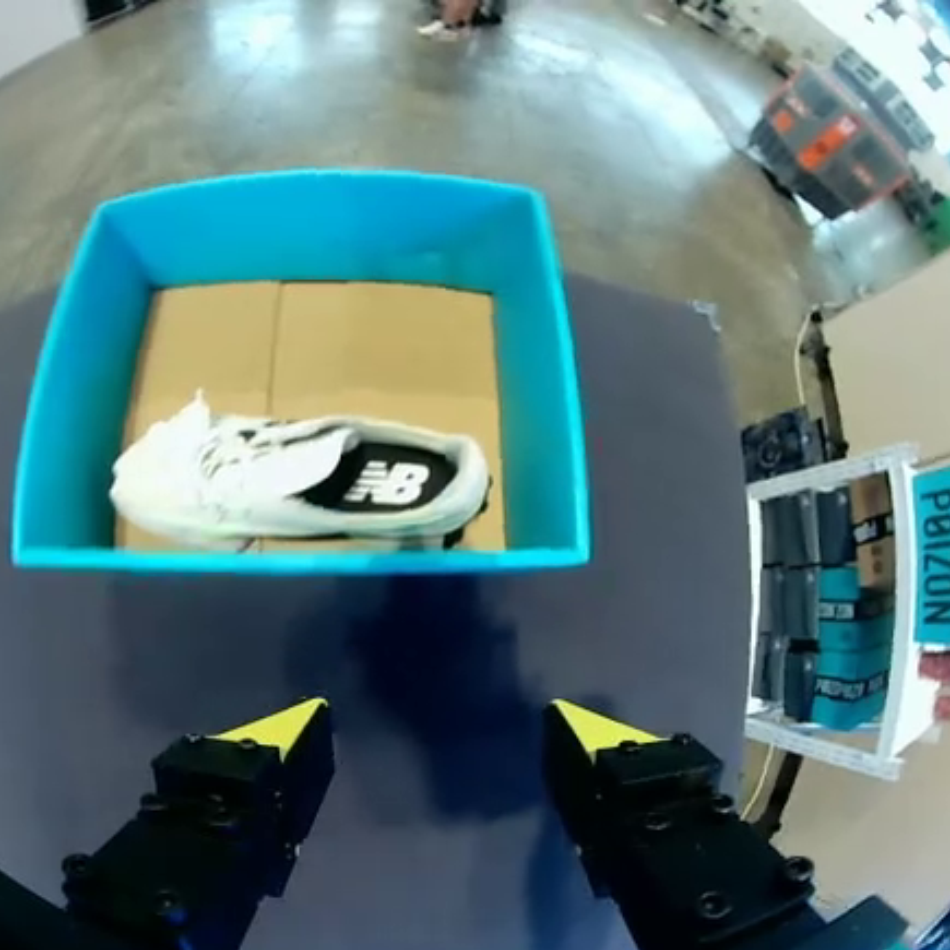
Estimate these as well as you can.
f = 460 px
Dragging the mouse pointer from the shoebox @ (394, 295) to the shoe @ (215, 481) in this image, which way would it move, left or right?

Left

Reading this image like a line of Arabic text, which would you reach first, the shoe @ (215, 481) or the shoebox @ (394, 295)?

The shoebox

